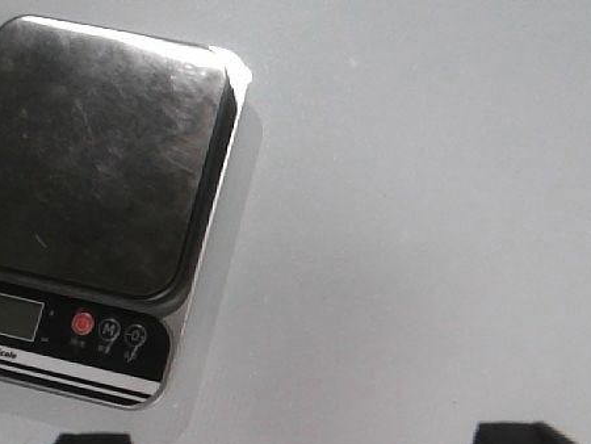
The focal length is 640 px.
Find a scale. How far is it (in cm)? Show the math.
Location: (74, 213)
Opposite edges: (28, 385), (123, 32)
Size in pixels = √((123 - 28)² + (385 - 32)²) = 366 px
Actual size ≈ 19.7 cm
Depth = focal length × actual size / size in pixels = 640 × 19.7 / 366 = 34.4 cm
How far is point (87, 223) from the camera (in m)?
0.339
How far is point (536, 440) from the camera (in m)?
0.112
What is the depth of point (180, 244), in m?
0.334
